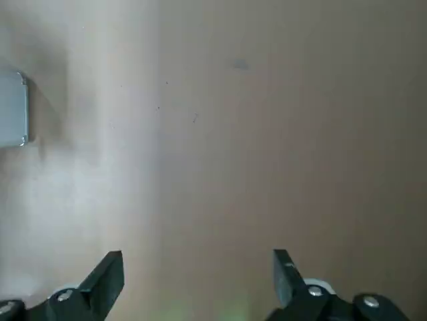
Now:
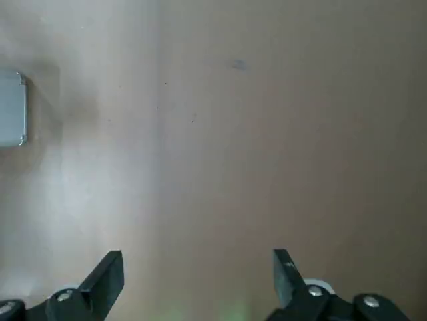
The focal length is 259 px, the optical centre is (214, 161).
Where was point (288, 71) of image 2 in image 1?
[289, 72]
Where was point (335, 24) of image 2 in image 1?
[335, 25]
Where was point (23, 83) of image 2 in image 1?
[24, 83]
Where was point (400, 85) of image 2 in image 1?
[400, 87]
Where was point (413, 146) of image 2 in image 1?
[413, 147]
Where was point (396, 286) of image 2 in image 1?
[396, 286]
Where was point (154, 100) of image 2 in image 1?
[155, 101]
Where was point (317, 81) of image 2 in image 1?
[318, 83]
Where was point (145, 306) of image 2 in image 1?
[145, 306]
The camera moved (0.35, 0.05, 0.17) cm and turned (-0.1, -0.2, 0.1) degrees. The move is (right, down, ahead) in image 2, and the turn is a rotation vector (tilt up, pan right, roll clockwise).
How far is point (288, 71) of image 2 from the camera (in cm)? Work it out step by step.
Same point in image 1: (289, 72)
Lens distortion: small
Corrected for the turn = (289, 72) rotated by (0.1, 0.2, -0.1) degrees = (290, 71)
Shift in x = 290 - 288 = 2 px, too small to triangulate
Depth ≈ 54.8 cm
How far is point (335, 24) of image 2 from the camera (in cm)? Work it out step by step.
Same point in image 1: (335, 25)
Lens distortion: small
Corrected for the turn = (335, 25) rotated by (0.1, 0.2, -0.1) degrees = (336, 24)
Shift in x = 336 - 335 = 1 px, too small to triangulate
Depth ≈ 52.6 cm
